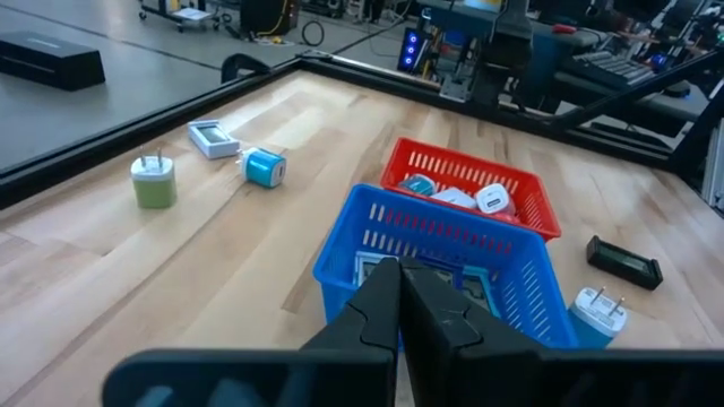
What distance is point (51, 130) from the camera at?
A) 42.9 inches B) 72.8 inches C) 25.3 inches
B
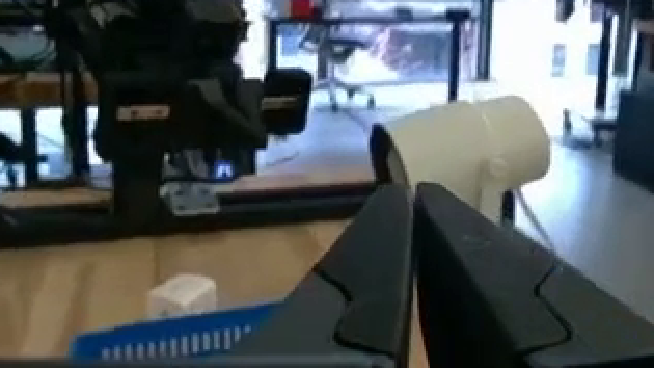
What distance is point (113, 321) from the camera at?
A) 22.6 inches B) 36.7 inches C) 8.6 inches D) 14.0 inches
A
